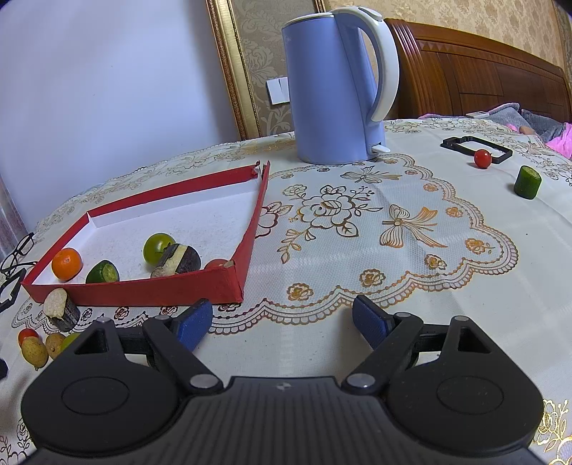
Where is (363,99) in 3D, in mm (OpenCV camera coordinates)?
(109, -189, 318)

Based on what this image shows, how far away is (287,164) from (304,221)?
0.612 feet

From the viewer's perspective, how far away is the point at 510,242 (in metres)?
0.167

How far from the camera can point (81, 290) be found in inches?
7.46

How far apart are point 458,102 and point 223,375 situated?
46.51 inches

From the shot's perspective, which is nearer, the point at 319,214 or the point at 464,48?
the point at 319,214

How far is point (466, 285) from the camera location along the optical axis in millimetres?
150

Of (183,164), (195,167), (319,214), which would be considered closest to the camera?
(319,214)

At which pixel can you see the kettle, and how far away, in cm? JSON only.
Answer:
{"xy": [333, 90], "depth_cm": 31.7}

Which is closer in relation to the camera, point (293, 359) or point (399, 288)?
point (293, 359)

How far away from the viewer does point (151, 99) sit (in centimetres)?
79.4

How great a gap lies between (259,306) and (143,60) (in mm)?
1001

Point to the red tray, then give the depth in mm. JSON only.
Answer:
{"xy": [250, 229], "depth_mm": 202}

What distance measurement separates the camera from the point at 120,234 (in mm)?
323

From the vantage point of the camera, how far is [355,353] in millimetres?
134

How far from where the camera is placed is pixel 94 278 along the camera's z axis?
8.08 inches

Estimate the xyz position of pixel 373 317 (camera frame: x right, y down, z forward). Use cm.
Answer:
(3.8, 3.3, 10.4)

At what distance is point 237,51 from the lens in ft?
2.270

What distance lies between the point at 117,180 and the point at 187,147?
348mm

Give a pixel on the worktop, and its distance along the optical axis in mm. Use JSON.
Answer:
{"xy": [393, 250], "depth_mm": 197}
